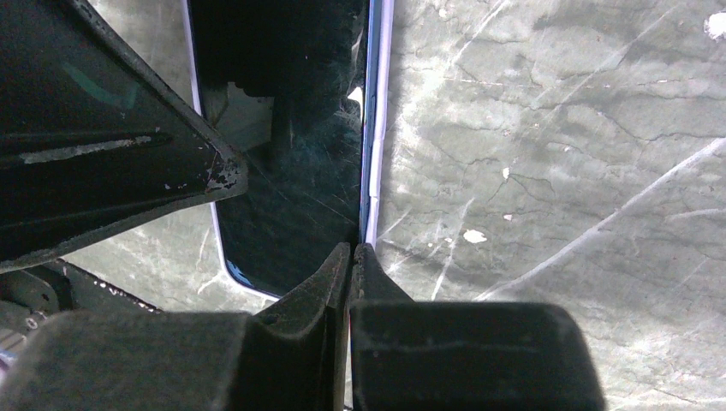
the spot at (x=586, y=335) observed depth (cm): 15
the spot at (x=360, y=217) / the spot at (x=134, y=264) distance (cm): 16
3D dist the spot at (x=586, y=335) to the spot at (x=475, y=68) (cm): 11
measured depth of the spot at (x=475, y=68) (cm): 12
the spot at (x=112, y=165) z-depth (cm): 10
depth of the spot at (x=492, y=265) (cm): 15
